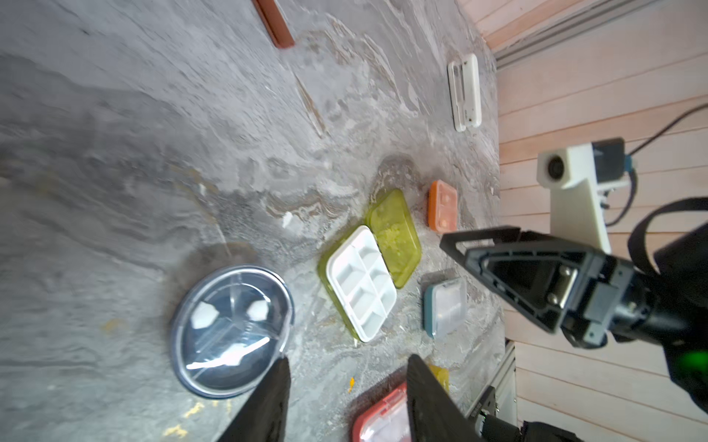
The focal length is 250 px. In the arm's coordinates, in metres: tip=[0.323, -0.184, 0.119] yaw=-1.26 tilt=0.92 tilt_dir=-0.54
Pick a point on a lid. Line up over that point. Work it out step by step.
Lid: at (232, 321)
Where the gripper would land: (246, 318)
Offset right in the image ~ -0.008 m
Offset up in the image ~ -0.001 m
Image right, in the arm's axes = (cos(yaw), sin(yaw)) = (cos(-1.26), sin(-1.26)) = (0.306, -0.952)
Image up, in the arm's axes = (-sin(yaw), cos(yaw)) = (0.952, 0.306)
Move = offset right * image right + offset up * image up = -0.008 * (0.306, -0.952) + (-0.001) * (0.952, 0.306) = (-0.003, 0.007) m
Goal = tip + move = (0.323, -0.184) + (-0.003, 0.007) = (0.320, -0.177) m
Distance to move = sqrt((-0.003)**2 + 0.007**2) = 0.008 m
Lined up already (within 0.02 m)? 0.008 < 0.02, so yes
